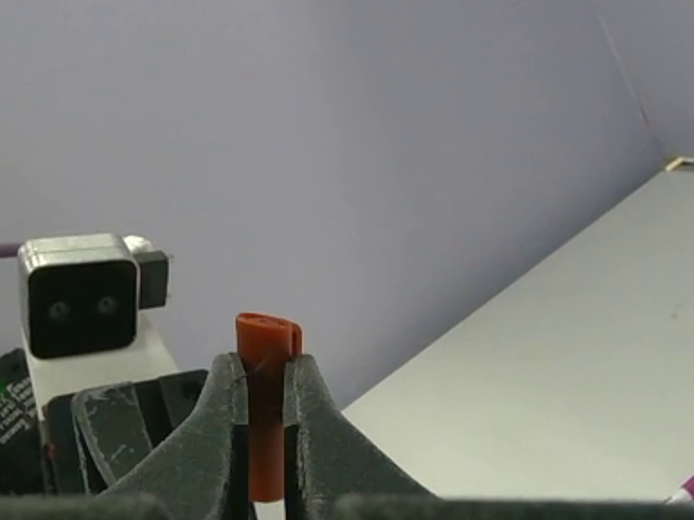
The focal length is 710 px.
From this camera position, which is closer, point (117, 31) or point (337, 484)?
point (337, 484)

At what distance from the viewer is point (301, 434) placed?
0.096 meters

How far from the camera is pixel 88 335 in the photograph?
261 millimetres

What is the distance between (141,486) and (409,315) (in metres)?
0.801

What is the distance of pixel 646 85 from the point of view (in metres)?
0.900

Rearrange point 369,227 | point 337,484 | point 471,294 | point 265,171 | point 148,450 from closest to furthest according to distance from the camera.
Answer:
1. point 337,484
2. point 148,450
3. point 265,171
4. point 369,227
5. point 471,294

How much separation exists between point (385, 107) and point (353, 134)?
48 millimetres

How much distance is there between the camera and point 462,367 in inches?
30.51

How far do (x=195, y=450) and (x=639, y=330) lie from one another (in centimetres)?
65.1

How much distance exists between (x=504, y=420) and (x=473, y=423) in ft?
0.104

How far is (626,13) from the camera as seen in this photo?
0.858m

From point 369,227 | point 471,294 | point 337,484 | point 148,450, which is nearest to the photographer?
point 337,484

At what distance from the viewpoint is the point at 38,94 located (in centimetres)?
68.9

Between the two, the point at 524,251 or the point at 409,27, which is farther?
the point at 524,251

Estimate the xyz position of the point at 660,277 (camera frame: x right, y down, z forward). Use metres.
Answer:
(0.307, 0.019, 0.726)

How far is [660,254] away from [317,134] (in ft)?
1.254

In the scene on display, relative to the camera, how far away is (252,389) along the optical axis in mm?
125

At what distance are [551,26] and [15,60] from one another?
1.978 feet

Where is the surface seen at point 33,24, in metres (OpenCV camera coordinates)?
(-0.310, -0.233, 0.677)

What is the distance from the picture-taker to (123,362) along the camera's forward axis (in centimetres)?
26.7

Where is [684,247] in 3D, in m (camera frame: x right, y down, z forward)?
(0.341, -0.012, 0.754)

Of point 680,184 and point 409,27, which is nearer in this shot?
point 409,27

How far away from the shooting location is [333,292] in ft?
2.736
